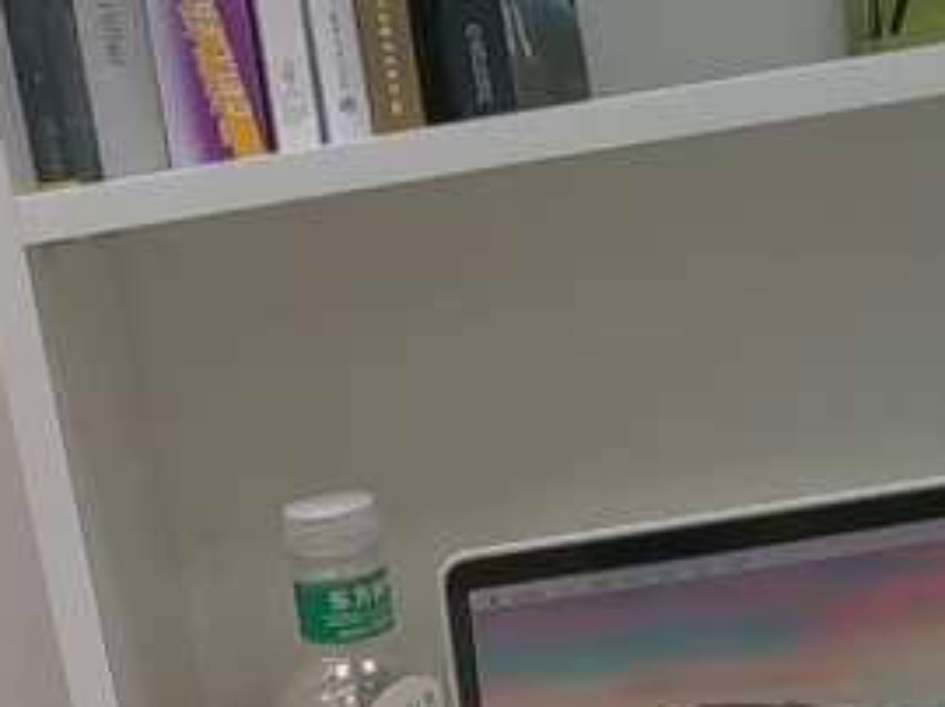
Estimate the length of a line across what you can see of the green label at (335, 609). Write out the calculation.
Physical size ≈ 3.8 cm
Opposite edges: (298, 616), (391, 601)
Size in pixels = √((391 − 298)² + (616 − 601)²) = 94 px
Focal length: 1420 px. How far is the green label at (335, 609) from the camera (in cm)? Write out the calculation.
Depth = focal length × physical size / size in pixels = 1420 × 3.8 / 94 = 57.4 cm
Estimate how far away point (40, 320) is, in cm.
52.7
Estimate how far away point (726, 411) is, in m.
0.78
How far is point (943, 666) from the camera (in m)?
0.47
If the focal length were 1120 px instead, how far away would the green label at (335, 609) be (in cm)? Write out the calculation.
Depth = focal length × physical size / size in pixels = 1120 × 3.8 / 94 = 45.3 cm
